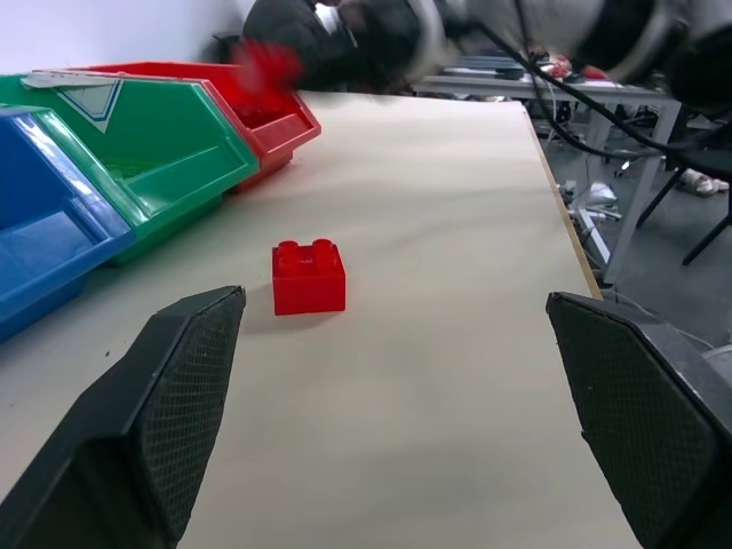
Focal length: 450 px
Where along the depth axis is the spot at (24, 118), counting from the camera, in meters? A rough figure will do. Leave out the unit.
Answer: 0.18
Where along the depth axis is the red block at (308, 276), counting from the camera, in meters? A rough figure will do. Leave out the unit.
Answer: 0.20
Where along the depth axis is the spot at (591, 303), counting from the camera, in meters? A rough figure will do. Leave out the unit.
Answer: 0.09
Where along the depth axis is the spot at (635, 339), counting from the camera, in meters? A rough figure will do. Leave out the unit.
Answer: 0.07
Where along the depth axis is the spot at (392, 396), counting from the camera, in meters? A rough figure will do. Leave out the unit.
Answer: 0.16
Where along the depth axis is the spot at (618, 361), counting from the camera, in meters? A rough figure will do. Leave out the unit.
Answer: 0.08
